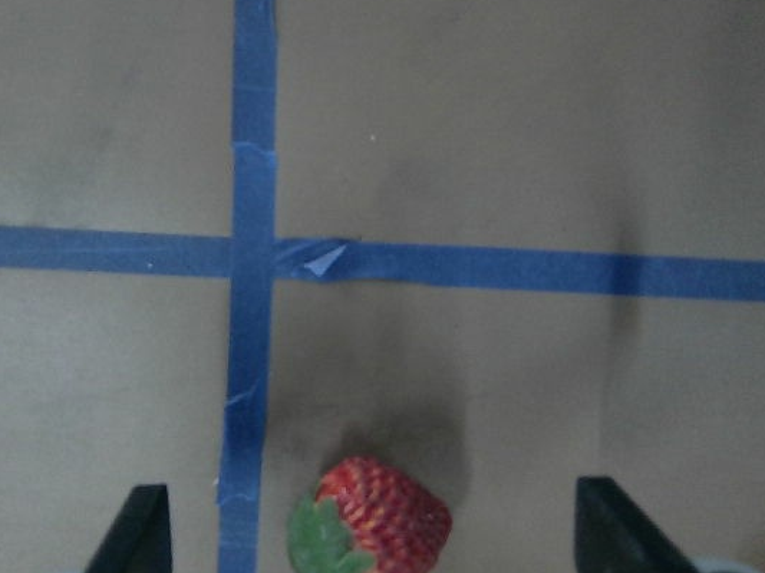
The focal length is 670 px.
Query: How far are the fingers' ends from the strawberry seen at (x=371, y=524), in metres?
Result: The straight-line distance between the gripper tips and the strawberry seen at (x=371, y=524) is 0.014 metres.
